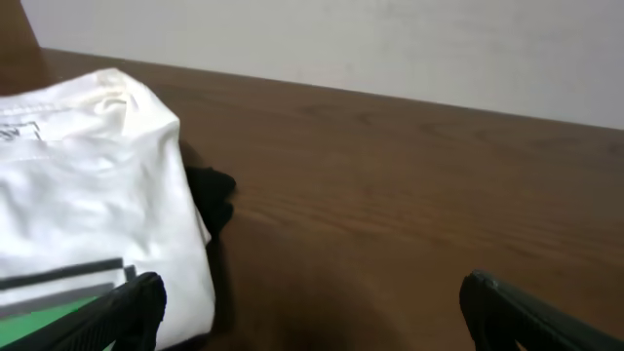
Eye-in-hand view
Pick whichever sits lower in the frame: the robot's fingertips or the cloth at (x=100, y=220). the robot's fingertips
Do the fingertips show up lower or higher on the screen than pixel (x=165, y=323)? higher
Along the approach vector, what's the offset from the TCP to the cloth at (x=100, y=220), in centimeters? about 8.6 cm
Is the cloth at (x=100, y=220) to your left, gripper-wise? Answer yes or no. yes
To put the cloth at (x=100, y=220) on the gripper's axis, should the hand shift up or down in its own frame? down
